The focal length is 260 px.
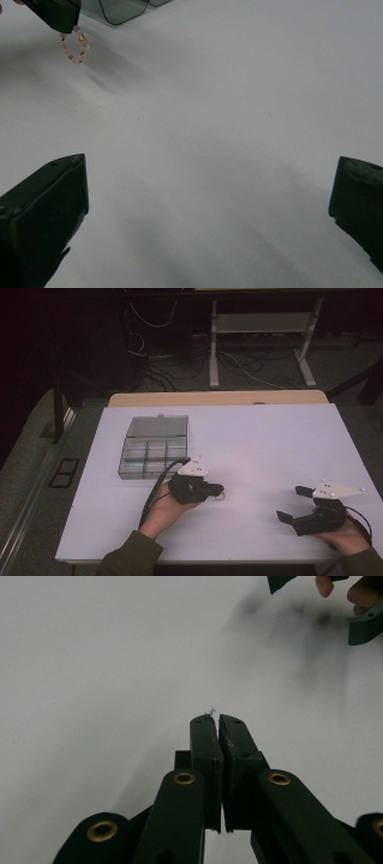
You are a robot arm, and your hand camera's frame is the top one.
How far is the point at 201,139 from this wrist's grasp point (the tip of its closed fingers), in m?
0.059

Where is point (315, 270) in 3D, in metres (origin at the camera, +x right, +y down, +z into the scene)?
(0.054, 0.055, 0.116)

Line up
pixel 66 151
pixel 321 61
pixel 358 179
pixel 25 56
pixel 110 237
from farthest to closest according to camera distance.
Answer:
pixel 25 56
pixel 321 61
pixel 66 151
pixel 110 237
pixel 358 179

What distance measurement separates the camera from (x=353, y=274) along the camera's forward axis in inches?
4.47

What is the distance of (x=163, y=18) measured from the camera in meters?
0.293

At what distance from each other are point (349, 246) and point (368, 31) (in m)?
0.199

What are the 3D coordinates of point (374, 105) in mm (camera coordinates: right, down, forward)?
(120, -25, 174)

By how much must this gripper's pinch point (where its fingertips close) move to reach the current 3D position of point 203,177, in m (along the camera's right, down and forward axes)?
(0.003, 0.013, 0.040)

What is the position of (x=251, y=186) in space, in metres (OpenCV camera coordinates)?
(0.033, 0.024, 0.146)

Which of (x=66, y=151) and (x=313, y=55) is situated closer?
(x=66, y=151)

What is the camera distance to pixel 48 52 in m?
0.273

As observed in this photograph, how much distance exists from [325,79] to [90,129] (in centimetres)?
17.8

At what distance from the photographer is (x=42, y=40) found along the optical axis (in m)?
0.295

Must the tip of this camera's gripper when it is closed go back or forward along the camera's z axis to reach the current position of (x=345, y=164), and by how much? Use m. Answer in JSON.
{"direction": "back", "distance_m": 0.029}

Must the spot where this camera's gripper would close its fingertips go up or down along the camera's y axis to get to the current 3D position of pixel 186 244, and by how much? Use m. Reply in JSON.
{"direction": "down", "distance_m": 0.043}

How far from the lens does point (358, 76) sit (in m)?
0.195

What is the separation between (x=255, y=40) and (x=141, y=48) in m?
0.109

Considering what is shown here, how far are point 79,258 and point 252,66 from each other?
18.4 cm

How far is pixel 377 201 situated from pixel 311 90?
5.28 inches

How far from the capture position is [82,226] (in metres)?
0.138

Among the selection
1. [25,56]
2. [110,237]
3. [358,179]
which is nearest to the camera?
[358,179]

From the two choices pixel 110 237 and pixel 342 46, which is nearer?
pixel 110 237

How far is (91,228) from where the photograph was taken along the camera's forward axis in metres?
0.139

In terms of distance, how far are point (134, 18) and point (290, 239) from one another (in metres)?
0.285

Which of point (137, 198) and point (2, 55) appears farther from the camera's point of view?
point (2, 55)

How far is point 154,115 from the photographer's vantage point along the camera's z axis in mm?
191

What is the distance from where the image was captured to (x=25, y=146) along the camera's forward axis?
0.183 meters
